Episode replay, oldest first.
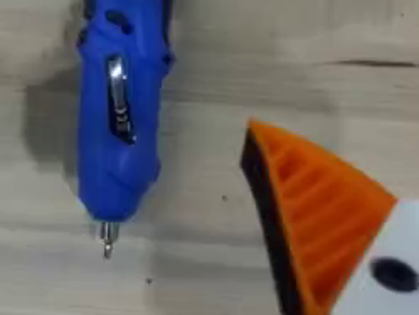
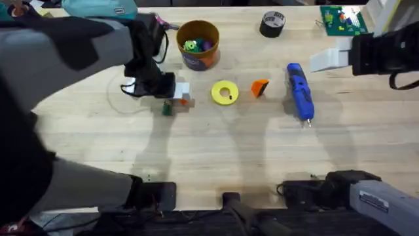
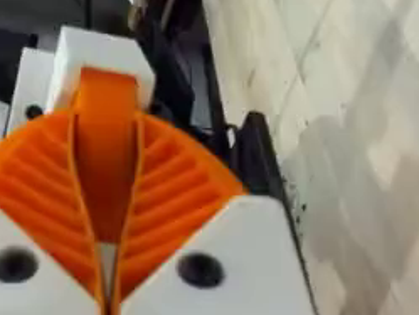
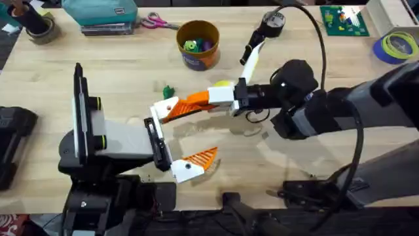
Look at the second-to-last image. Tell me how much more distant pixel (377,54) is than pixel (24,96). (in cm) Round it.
10
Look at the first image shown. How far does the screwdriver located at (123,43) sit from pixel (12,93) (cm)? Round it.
9
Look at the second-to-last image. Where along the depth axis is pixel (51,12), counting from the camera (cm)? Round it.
318
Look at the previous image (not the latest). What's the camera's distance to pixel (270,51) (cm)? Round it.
53
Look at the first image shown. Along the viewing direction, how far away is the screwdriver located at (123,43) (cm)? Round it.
33
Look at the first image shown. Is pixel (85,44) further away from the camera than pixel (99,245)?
no
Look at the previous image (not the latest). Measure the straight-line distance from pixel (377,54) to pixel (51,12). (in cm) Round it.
305
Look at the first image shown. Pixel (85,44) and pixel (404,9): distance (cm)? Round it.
20
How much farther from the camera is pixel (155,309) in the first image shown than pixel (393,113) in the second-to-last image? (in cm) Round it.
6
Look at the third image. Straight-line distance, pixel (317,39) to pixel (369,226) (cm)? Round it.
15
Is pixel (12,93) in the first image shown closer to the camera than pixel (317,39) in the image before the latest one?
yes
